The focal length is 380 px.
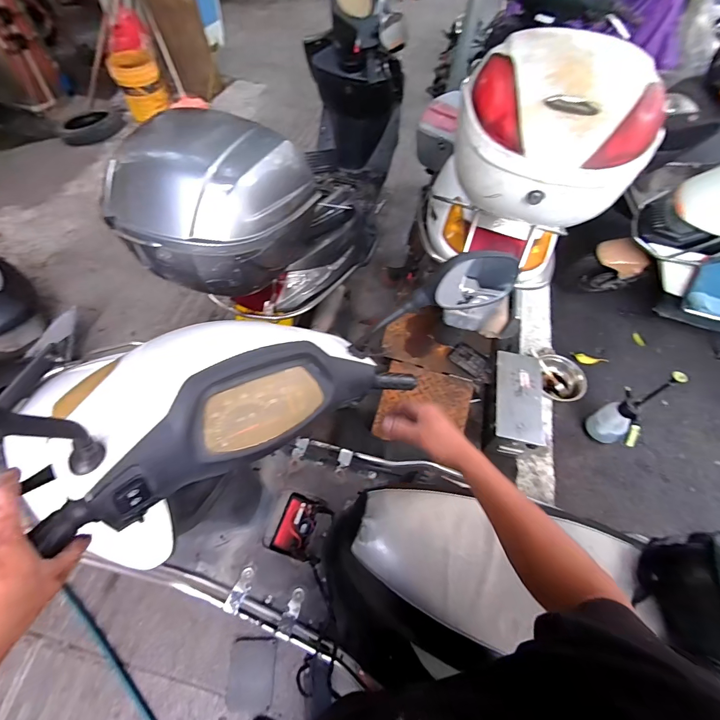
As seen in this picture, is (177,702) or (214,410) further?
(177,702)

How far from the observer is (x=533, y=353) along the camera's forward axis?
1.797 m

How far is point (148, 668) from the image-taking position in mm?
1120

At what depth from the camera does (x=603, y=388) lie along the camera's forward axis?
5.806 feet

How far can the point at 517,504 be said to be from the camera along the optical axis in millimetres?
487

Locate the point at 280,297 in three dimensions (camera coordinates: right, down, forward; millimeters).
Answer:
(-267, -209, 1253)

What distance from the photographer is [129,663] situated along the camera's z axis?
111.7 centimetres

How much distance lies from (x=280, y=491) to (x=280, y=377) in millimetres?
694

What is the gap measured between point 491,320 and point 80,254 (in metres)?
2.059

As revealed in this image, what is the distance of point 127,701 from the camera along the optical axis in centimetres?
107.2

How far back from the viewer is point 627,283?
185.6cm

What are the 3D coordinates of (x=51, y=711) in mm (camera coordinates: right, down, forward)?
(-876, 999, 1067)

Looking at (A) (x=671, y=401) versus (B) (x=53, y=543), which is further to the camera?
(A) (x=671, y=401)

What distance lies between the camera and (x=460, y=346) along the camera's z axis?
1638 mm

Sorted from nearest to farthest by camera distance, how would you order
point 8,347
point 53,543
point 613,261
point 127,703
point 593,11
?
point 53,543 < point 127,703 < point 593,11 < point 8,347 < point 613,261

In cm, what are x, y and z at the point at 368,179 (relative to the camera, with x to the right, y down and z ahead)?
(4.5, -93.1, 193.8)

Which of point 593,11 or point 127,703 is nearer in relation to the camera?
point 127,703

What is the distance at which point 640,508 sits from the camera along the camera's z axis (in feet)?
5.004

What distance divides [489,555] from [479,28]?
8.349ft

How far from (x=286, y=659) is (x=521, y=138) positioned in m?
1.490

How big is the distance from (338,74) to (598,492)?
6.768 feet

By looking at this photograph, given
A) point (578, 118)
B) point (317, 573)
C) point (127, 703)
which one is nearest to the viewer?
point (578, 118)

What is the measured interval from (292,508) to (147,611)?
601 mm
